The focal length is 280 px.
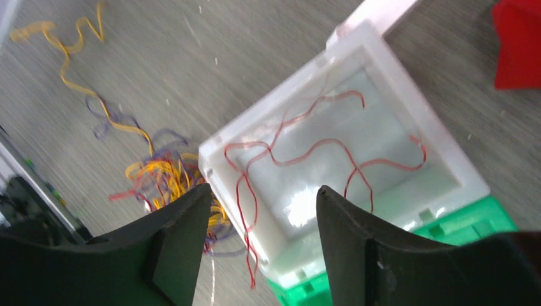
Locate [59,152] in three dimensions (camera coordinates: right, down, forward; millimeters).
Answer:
(-285, -6, 373)

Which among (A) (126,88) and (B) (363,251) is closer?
(B) (363,251)

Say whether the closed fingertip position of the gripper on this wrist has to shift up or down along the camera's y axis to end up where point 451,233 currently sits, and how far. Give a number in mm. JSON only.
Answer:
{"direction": "down", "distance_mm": 26}

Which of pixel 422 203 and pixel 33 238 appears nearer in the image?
pixel 422 203

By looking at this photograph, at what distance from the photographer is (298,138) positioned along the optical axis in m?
0.26

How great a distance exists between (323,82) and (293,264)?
0.13m

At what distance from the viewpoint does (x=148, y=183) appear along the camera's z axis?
1.072 feet

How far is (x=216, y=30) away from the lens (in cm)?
27.5

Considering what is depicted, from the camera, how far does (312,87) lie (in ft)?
0.65

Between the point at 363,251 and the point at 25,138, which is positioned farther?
the point at 25,138

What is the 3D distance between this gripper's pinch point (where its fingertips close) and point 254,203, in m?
0.12

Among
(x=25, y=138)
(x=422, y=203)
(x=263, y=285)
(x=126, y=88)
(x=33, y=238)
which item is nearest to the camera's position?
(x=422, y=203)

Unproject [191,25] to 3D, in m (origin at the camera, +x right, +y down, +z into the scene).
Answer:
(-0.078, -0.136, 0.284)

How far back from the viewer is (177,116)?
0.990 feet

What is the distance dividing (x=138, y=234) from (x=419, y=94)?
0.510ft

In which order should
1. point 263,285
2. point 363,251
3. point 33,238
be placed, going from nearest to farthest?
point 363,251, point 263,285, point 33,238

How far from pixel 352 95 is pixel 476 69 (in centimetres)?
9.2

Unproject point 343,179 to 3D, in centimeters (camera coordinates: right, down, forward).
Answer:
(6.9, 2.1, 24.8)

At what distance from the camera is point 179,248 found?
9.7 centimetres

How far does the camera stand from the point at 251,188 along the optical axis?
10.87 inches

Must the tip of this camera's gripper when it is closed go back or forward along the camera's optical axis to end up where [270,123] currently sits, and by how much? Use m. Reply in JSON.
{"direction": "forward", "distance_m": 0.079}

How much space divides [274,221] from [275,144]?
76 millimetres

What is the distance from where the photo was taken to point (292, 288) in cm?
19.2

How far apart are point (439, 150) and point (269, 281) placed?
0.17 m

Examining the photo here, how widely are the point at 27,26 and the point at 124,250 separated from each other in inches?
18.22

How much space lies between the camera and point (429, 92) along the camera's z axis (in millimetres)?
220

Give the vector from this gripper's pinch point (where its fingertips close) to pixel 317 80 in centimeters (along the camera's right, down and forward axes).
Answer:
(3.7, -7.0, 4.0)
